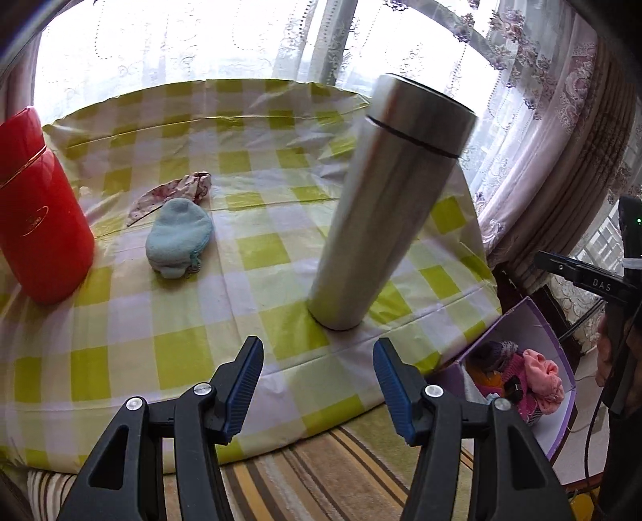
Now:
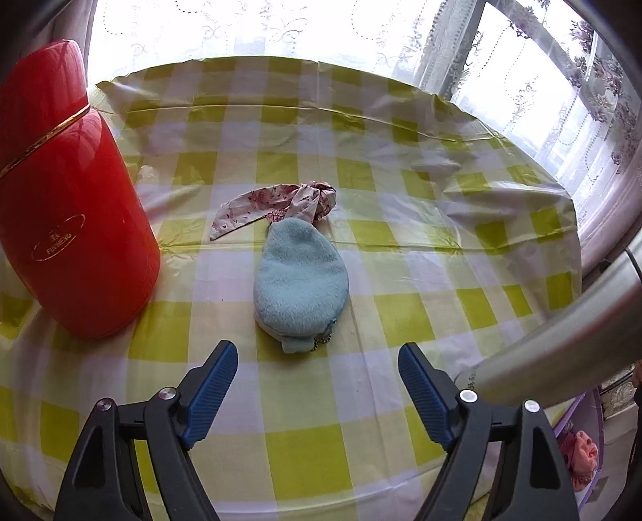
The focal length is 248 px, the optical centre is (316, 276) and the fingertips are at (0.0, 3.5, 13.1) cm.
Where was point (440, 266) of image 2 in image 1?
[303, 213]
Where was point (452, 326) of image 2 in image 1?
[308, 252]
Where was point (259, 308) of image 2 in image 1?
[146, 251]
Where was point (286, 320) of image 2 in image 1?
[159, 253]
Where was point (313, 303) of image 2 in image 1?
[180, 242]
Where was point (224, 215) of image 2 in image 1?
[135, 208]
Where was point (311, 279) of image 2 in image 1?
[182, 230]
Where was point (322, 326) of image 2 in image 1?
[186, 256]
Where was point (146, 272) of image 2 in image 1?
[85, 251]
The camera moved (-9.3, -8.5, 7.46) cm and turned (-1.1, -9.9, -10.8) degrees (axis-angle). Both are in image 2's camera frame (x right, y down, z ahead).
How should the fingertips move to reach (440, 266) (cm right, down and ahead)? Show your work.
Match in image 1: (303, 213)
Lens distortion: too large to triangulate
Depth ≈ 28.2 cm
Right of the camera ≈ 15.5 cm
Down from the camera ≈ -1.3 cm
From the fingertips = (right, down, depth) − fingertips = (15.5, -1.3, 28.2) − (0.0, 3.5, 13.1) = (15.5, -4.8, 15.1) cm
Between the fingers? no
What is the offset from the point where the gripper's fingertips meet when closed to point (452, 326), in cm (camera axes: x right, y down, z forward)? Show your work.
Match in image 1: (308, 252)
Lens distortion: too large to triangulate
Depth ≈ 23.2 cm
Right of the camera ≈ 14.4 cm
Down from the camera ≈ 5.3 cm
From the fingertips = (right, down, depth) − fingertips = (14.4, 5.3, 23.2) − (0.0, 3.5, 13.1) = (14.4, 1.8, 10.1) cm
Between the fingers? no
